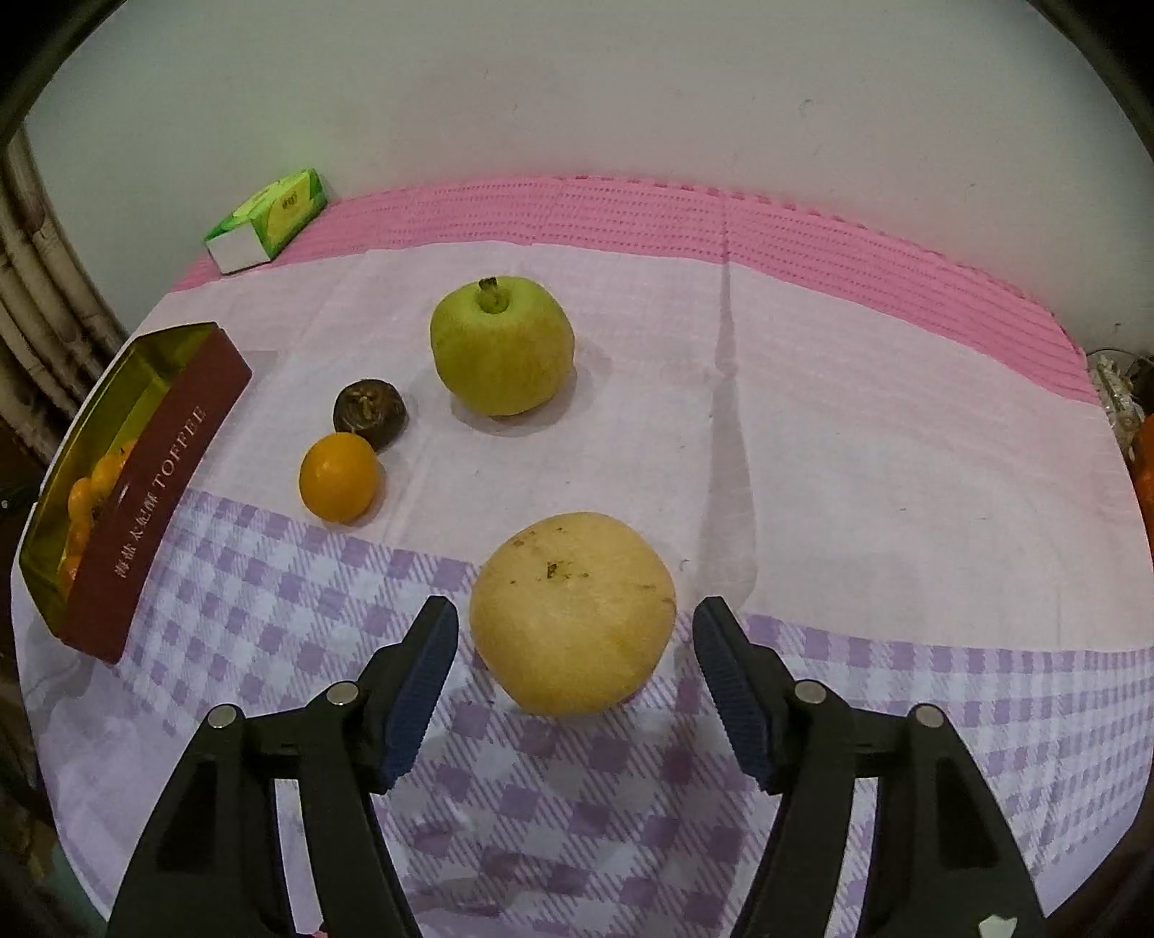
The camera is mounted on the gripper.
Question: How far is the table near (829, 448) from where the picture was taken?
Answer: 19.5 centimetres.

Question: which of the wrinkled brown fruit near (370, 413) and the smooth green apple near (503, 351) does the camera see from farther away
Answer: The wrinkled brown fruit.

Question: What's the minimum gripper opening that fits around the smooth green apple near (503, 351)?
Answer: 6.2 centimetres.

